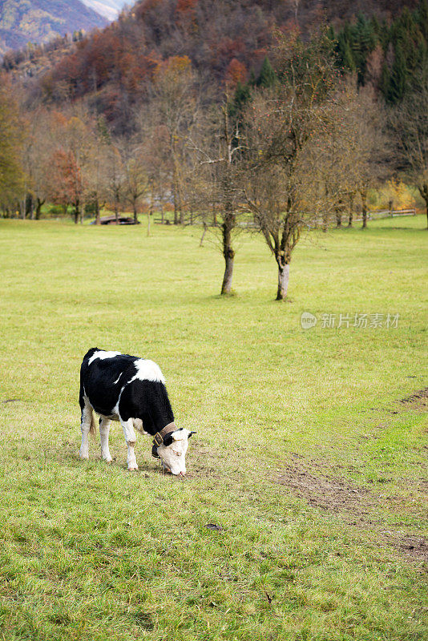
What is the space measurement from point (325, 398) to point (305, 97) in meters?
16.8

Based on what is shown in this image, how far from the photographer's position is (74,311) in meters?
25.4

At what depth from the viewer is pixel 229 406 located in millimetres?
12891

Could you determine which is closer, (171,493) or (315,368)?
(171,493)

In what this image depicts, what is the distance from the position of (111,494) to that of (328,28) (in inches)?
953

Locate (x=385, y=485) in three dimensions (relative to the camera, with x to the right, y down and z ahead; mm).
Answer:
(2716, 2627, 8711)

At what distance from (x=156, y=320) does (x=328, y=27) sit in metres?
15.1

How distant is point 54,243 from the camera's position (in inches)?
2058

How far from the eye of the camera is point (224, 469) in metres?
8.90

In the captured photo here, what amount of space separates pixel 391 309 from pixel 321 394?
37.4 ft

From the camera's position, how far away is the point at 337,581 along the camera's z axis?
552 centimetres

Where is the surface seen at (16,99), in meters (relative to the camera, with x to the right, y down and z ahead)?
(-27.32, -30.53, 75.88)

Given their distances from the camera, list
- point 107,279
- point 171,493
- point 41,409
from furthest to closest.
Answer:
point 107,279
point 41,409
point 171,493

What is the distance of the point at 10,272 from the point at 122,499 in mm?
33621

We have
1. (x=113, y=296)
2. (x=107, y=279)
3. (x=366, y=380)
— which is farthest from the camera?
(x=107, y=279)

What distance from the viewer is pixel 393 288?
2909 cm

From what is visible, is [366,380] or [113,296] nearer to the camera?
[366,380]

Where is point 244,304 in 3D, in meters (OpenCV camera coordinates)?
(1.49, -0.80, 26.58)

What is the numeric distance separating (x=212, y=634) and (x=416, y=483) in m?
5.38

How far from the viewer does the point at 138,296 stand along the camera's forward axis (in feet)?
95.5

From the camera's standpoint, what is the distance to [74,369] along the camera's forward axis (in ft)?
53.3

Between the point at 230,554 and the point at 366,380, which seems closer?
the point at 230,554

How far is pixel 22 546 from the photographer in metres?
5.40
